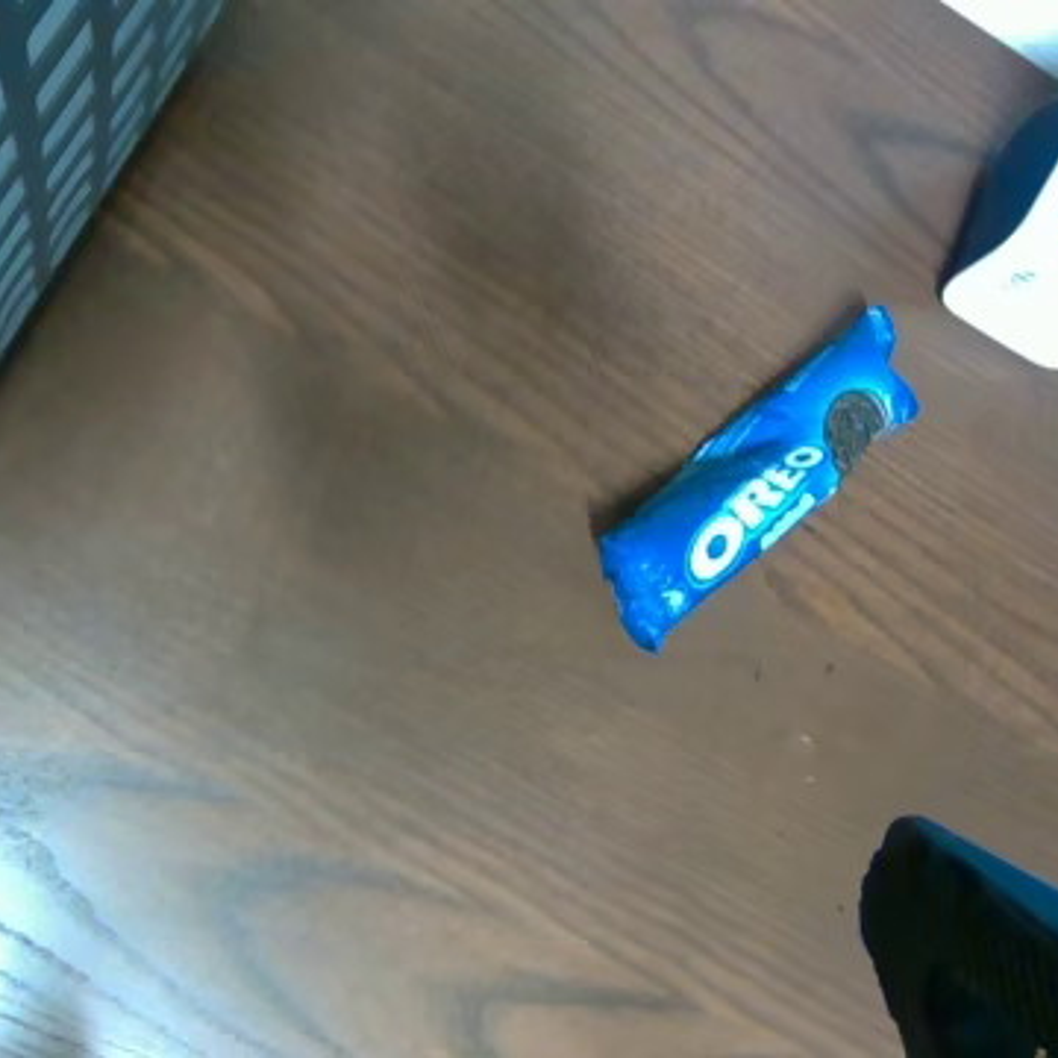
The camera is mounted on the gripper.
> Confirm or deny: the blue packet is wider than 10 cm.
No
